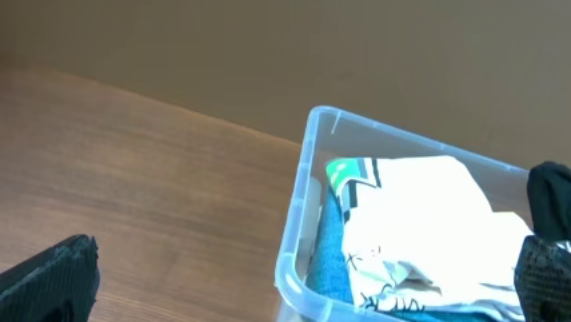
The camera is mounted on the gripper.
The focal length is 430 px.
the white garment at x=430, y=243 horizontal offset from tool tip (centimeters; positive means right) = 8.2
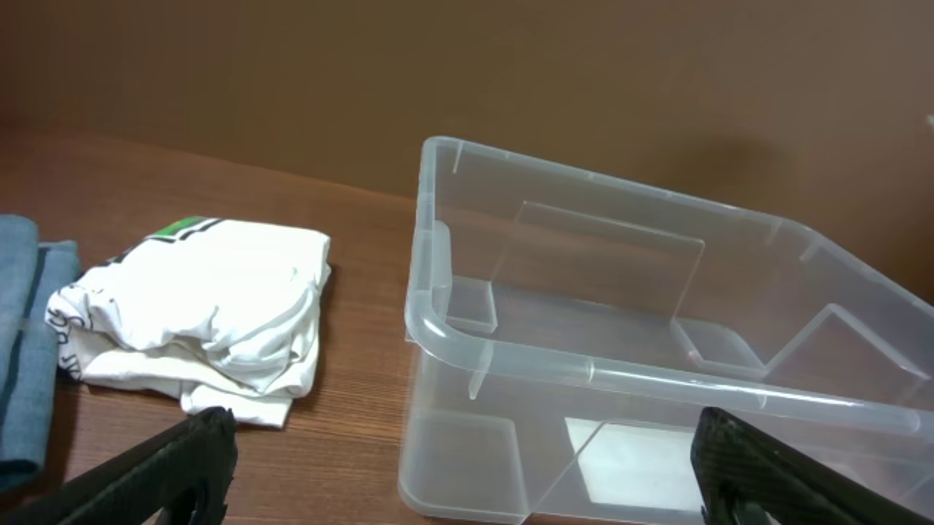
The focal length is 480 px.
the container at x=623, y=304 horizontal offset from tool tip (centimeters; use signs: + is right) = 16.5
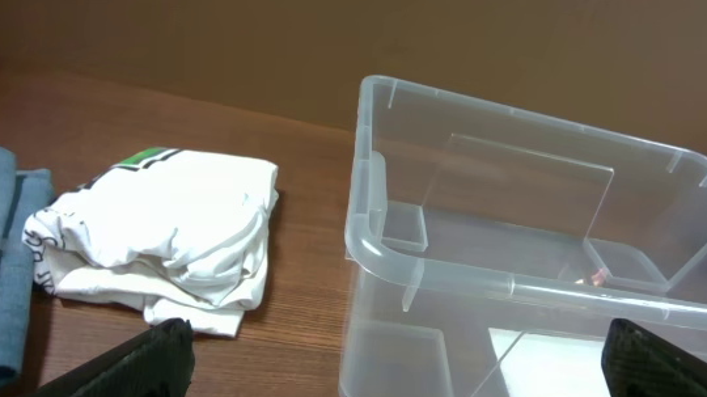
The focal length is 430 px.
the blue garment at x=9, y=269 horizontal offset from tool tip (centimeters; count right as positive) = -23.4
